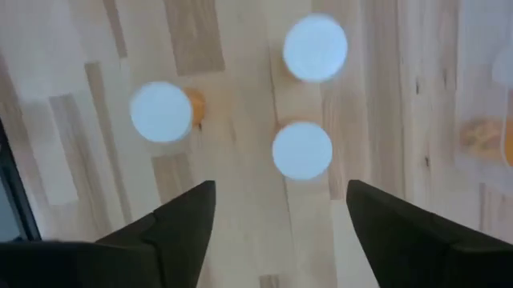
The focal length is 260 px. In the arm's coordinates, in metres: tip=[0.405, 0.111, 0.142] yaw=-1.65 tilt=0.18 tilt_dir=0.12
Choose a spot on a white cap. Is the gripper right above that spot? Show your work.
White cap: pixel (316, 40)
Where the gripper would land: (276, 148)
Error right in the picture ≈ 0.026 m
Error up in the picture ≈ 0.077 m
Picture right, in the arm's axes = (cos(yaw), sin(yaw)) = (cos(-1.65), sin(-1.65)) = (-0.079, -0.997)
Picture up, in the arm's axes = (-sin(yaw), cos(yaw)) = (0.997, -0.079)
Move = error right × picture right + error up × picture up = 0.026 × (-0.079, -0.997) + 0.077 × (0.997, -0.079) = (0.075, -0.032) m
New position = tip + move = (0.405, 0.111) + (0.075, -0.032) = (0.480, 0.079) m
Distance to move = √(0.075² + (-0.032)²) = 0.082 m
Lined up (within 0.02 m)? 0.082 ≥ 0.02, so no
